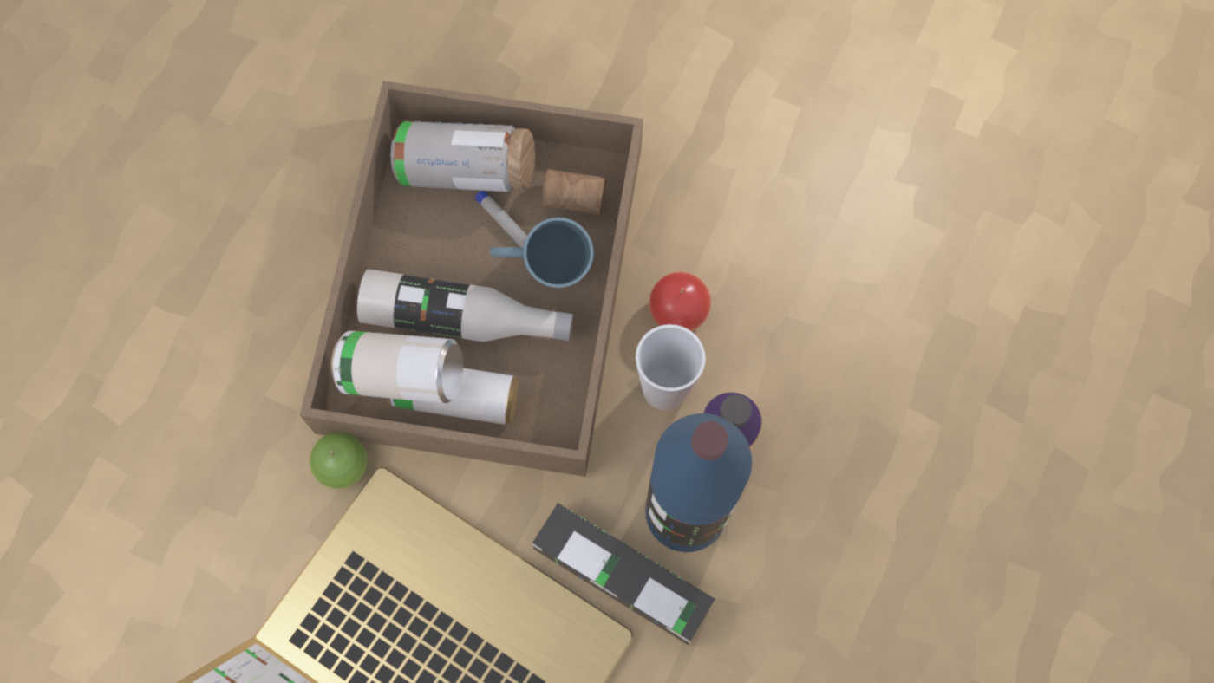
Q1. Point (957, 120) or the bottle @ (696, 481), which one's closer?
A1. The bottle @ (696, 481).

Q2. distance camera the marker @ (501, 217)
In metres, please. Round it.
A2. Roughly 1.4m.

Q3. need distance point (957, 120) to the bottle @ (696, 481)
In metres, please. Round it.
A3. Roughly 0.7m.

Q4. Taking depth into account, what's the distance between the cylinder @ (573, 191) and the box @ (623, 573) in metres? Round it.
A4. Roughly 0.4m.

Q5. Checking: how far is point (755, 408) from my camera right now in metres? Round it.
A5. Roughly 1.3m.

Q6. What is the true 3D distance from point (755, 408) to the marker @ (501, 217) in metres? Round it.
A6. Roughly 0.4m.

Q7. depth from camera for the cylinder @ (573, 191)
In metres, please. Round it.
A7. Roughly 1.4m.

